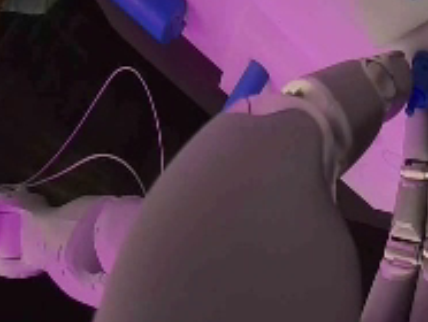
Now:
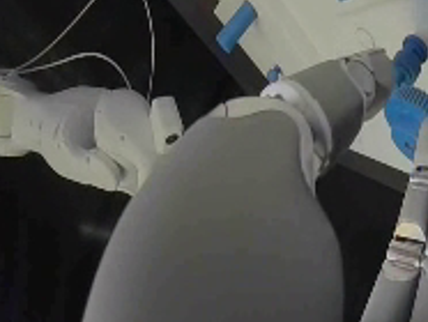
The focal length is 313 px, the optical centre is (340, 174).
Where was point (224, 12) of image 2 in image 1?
[228, 82]
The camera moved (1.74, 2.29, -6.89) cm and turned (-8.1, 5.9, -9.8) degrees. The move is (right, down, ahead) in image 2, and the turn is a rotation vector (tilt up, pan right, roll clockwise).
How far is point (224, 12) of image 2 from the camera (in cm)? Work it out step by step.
Same point in image 1: (228, 82)
Lens distortion: too large to triangulate
Estimated depth ≈ 31.9 cm
